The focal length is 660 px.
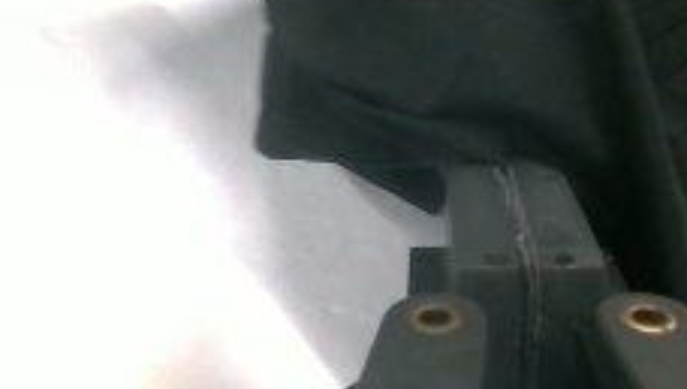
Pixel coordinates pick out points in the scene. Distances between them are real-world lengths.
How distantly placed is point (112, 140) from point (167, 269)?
0.046 metres

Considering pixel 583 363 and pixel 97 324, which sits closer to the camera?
pixel 583 363

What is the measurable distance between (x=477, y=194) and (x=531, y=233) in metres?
0.017

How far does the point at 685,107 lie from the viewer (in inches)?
6.54

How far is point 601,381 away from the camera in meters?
0.066

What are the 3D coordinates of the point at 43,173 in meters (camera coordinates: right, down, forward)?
(-0.078, -0.006, 0.187)

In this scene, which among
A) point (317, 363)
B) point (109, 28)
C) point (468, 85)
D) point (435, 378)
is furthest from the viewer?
point (109, 28)

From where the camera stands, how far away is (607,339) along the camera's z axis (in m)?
0.065

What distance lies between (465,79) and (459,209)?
0.032m

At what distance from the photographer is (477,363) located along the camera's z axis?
0.205ft

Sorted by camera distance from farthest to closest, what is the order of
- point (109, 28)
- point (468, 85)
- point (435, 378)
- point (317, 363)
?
point (109, 28), point (317, 363), point (468, 85), point (435, 378)

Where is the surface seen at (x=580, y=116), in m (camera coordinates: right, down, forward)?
(0.044, -0.015, 0.118)

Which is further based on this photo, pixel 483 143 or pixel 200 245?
pixel 200 245

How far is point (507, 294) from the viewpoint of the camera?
7.8cm

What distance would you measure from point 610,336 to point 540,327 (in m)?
0.013

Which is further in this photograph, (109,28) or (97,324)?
(109,28)

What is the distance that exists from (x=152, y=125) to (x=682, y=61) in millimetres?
153

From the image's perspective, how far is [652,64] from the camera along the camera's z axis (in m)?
0.179

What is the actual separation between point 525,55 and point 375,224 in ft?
0.225

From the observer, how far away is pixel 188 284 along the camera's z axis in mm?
166

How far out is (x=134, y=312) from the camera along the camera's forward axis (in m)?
0.163

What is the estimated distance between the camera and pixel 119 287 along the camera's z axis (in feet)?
0.548

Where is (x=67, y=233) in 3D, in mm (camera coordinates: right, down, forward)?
(-68, 10, 176)
